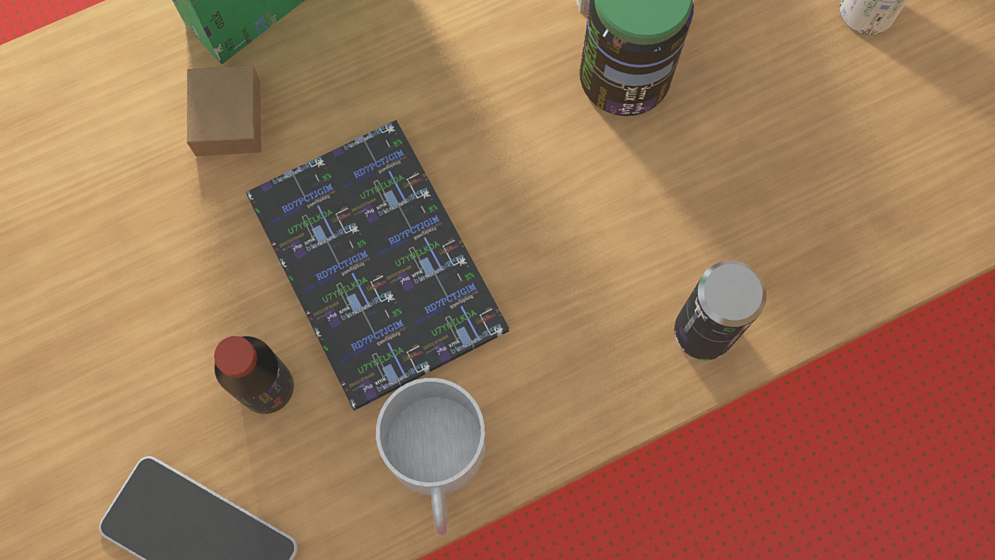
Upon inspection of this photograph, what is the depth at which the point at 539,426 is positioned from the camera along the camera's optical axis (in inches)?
39.74

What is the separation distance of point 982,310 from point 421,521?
1.027 metres

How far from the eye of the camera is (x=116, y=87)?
1095 millimetres

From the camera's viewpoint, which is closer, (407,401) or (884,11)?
(407,401)

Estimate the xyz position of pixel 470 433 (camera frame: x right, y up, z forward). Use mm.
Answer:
(-23, -131, 1004)

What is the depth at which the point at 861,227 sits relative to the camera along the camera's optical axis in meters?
1.058

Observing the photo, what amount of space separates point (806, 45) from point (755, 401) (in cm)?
65.8

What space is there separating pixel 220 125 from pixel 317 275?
0.527 ft

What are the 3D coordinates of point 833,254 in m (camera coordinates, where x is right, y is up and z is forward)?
(0.300, 0.023, 1.051)

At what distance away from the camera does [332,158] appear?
106.3 centimetres

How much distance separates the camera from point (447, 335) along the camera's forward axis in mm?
1019

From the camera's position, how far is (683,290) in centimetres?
104.2

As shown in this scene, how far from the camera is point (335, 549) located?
0.981 meters

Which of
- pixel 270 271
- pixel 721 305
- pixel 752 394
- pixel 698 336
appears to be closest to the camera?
pixel 721 305

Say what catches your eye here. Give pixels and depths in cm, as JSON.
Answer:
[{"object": "can", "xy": [720, 310], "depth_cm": 89.9}, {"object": "mug", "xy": [432, 440], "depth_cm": 100.2}]

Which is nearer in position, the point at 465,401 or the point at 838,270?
the point at 465,401

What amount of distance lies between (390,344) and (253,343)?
0.138 meters

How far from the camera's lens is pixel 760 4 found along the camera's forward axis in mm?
1118
